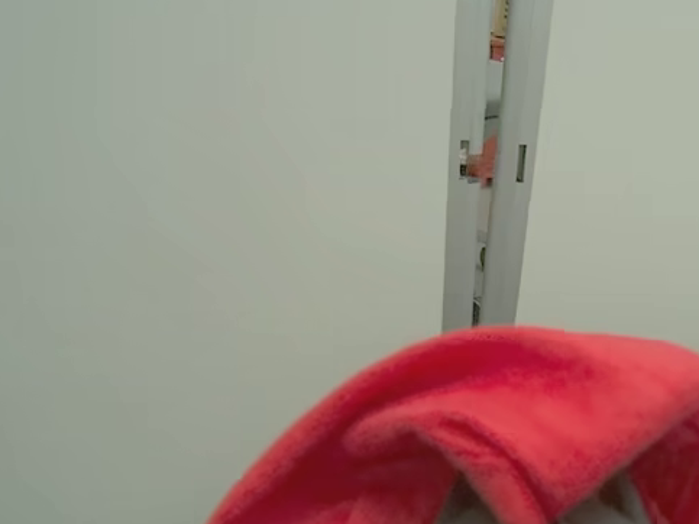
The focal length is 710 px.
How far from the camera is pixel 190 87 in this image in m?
0.62

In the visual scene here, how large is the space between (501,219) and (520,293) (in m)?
0.08

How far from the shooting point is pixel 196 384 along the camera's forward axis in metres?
0.70

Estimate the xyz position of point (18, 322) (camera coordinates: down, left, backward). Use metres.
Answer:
(0.054, 0.271, -0.663)

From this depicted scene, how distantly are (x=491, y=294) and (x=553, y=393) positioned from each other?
2.067ft

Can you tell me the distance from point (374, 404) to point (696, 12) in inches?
26.29

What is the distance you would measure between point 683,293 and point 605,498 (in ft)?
2.39

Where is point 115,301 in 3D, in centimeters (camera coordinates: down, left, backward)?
(3.7, 19.6, -66.7)

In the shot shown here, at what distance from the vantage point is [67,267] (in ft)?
2.14

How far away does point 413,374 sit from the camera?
103 mm

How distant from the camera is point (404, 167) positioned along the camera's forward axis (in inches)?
25.94

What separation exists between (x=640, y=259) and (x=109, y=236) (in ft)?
1.65

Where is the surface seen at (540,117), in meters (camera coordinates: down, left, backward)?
(-0.135, -0.177, -0.658)

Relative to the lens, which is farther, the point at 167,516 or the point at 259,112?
the point at 167,516

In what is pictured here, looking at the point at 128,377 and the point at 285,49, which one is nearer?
the point at 285,49

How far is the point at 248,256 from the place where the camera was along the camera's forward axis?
2.192 feet

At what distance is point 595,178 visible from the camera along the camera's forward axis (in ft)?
2.23

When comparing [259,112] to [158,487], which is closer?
[259,112]

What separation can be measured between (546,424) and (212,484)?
700 millimetres

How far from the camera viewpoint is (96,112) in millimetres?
618

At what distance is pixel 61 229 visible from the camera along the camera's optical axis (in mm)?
643
